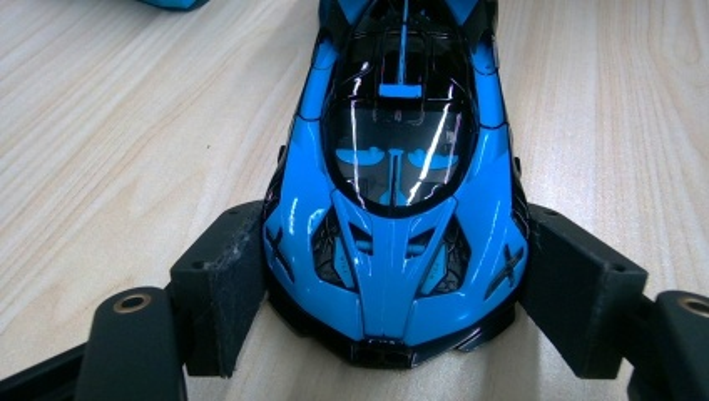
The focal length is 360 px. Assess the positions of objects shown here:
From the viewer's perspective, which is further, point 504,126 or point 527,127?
point 527,127

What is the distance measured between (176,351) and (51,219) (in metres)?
0.108

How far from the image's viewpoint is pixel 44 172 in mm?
135

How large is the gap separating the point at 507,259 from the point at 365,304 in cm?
3.2

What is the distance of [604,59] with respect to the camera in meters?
0.149

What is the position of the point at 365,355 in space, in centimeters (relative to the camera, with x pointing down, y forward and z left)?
(3.7, 8.6, -0.3)

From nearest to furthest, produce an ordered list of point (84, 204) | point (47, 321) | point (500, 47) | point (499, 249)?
1. point (499, 249)
2. point (47, 321)
3. point (84, 204)
4. point (500, 47)

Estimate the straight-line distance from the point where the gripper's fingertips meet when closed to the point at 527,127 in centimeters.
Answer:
6.7

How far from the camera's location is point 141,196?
0.417 feet

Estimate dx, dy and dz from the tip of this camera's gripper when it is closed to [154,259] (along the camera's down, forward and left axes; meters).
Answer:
(0.011, 0.001, 0.073)

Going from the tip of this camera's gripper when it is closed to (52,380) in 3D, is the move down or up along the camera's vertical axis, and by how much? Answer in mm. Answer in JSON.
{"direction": "down", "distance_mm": 20}

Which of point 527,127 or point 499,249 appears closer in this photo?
point 499,249

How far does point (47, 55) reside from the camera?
0.563 ft

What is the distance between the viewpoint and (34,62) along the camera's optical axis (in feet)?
0.557

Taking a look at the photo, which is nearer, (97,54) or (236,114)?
(236,114)

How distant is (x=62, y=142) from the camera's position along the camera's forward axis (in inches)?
5.61

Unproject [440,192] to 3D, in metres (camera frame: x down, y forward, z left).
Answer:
(-0.002, 0.082, -0.019)

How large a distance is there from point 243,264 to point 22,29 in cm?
20.8

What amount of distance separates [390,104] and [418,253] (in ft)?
0.124

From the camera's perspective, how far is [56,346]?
102 millimetres

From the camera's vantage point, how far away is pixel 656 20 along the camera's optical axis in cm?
16.0

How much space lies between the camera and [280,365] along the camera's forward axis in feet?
0.316

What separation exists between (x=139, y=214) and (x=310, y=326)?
0.080 meters

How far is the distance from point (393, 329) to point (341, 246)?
0.068ft

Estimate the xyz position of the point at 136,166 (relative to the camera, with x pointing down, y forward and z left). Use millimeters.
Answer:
(-13, 134, 81)

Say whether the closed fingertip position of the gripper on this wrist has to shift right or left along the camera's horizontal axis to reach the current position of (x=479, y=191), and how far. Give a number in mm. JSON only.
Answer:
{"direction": "right", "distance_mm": 19}

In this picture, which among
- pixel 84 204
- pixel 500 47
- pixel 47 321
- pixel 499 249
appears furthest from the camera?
pixel 500 47
